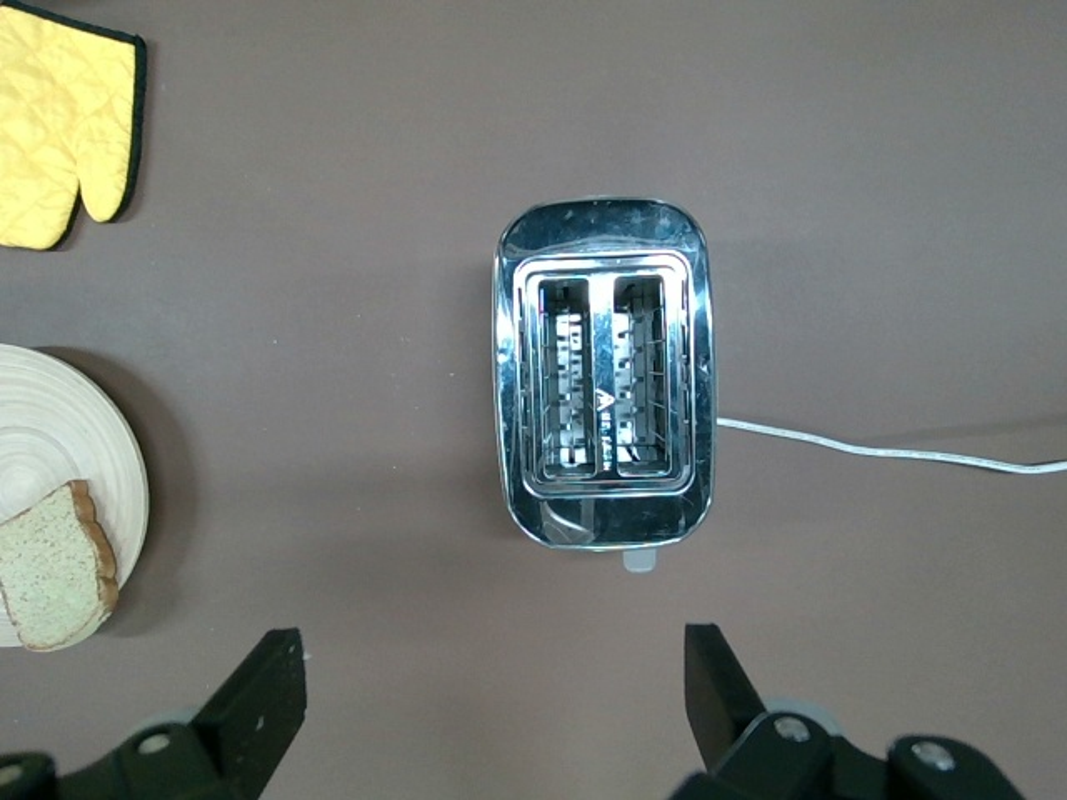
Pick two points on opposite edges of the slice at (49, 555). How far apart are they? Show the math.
Physical size ≈ 14.1 cm
Edge pixels: (31, 506), (81, 639)
Apparent size = √((81 - 31)² + (639 - 506)²) = 142 px
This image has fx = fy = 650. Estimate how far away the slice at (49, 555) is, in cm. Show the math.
Distance = focal length · physical size / apparent size = 650 · 14.1 / 142 = 64.5 cm
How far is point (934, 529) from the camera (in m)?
0.622
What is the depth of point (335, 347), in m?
0.644
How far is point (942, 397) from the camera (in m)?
0.615
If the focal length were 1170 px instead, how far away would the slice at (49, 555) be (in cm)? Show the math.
Distance = focal length · physical size / apparent size = 1170 · 14.1 / 142 = 116.2 cm
